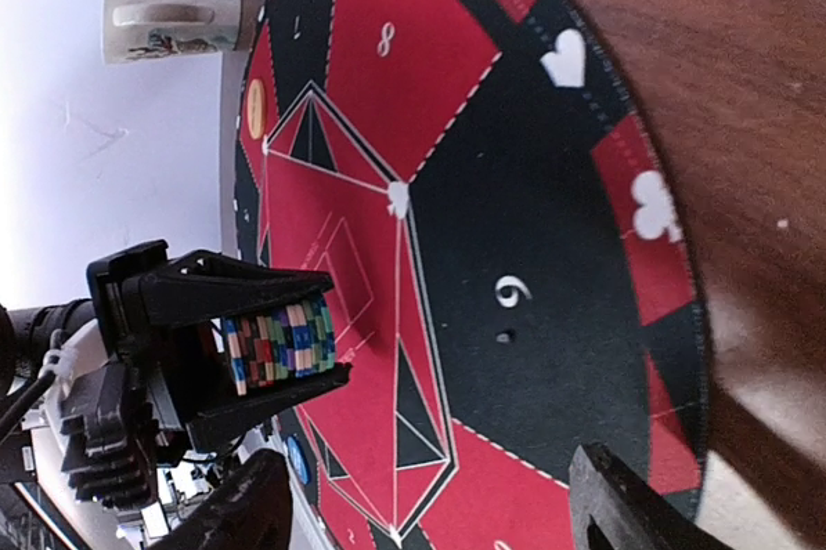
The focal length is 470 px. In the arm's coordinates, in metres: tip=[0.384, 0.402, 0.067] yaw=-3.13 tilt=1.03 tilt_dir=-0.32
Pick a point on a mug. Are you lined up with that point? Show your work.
Mug: at (158, 18)
Spot straight below the gripper: (576, 406)
Offset right in the image: about -0.378 m
Offset up in the image: about 0.211 m
Image right, in the arm's axes = (cos(yaw), sin(yaw)) = (cos(-3.13), sin(-3.13)) = (-1.000, -0.012)
Image up, in the arm's axes = (-sin(yaw), cos(yaw)) = (0.012, -1.000)
Move = offset right * image right + offset up * image up = -0.378 * (-1.000, -0.012) + 0.211 * (0.012, -1.000) = (0.381, -0.206) m
New position = tip + move = (0.384, 0.402) + (0.381, -0.206) = (0.765, 0.196) m
Distance to move = sqrt(0.381^2 + (-0.206)^2) = 0.433 m
Lined up (within 0.02 m)? 0.433 >= 0.02, so no
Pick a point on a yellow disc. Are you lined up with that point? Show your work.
Yellow disc: at (256, 89)
Spot straight below the gripper: (576, 406)
Offset right in the image: about -0.299 m
Offset up in the image: about 0.128 m
Image right, in the arm's axes = (cos(yaw), sin(yaw)) = (cos(-3.13), sin(-3.13)) = (-1.000, -0.012)
Image up, in the arm's axes = (-sin(yaw), cos(yaw)) = (0.012, -1.000)
Move = offset right * image right + offset up * image up = -0.299 * (-1.000, -0.012) + 0.128 * (0.012, -1.000) = (0.301, -0.124) m
New position = tip + move = (0.384, 0.402) + (0.301, -0.124) = (0.685, 0.278) m
Distance to move = sqrt(0.301^2 + (-0.124)^2) = 0.326 m
Lined up (within 0.02 m)? 0.326 >= 0.02, so no
